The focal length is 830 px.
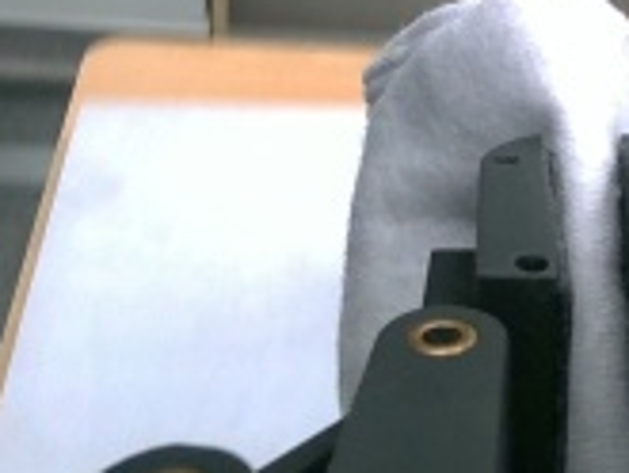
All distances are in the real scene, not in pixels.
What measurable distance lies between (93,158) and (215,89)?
0.296 feet

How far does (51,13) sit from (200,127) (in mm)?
1188

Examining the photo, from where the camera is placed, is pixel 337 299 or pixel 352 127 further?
pixel 352 127

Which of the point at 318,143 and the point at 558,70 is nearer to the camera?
the point at 558,70

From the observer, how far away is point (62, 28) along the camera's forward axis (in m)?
1.530

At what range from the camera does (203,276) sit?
1.163ft

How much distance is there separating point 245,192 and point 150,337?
8.9 centimetres

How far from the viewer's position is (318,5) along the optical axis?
178.7cm

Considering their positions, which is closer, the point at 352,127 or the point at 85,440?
the point at 85,440

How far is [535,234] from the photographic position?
0.082m

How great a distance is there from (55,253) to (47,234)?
0.042 feet

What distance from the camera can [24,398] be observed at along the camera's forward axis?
31.2 centimetres

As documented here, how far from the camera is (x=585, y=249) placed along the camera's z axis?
97mm

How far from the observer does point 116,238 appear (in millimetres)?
371

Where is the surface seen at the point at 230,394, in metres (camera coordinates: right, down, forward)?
(-0.028, 0.056, 0.313)

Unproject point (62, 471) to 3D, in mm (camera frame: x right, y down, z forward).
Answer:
(-76, 73, 292)

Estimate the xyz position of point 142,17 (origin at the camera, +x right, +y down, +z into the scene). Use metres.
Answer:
(-0.293, -0.386, 1.520)

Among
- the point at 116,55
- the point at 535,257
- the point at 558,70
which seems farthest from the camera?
the point at 116,55

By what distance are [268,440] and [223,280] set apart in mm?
78

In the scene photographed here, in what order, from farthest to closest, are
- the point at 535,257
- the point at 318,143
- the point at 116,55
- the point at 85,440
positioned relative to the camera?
1. the point at 116,55
2. the point at 318,143
3. the point at 85,440
4. the point at 535,257

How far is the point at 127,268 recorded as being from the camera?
14.05 inches

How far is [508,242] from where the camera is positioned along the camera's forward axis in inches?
3.20

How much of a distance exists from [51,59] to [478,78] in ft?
4.916
